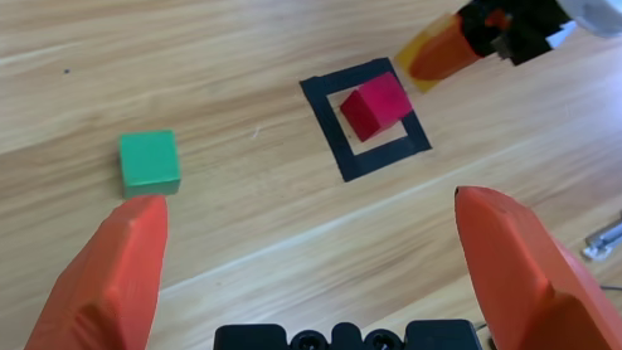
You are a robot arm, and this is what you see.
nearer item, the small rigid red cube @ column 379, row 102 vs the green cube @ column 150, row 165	The green cube
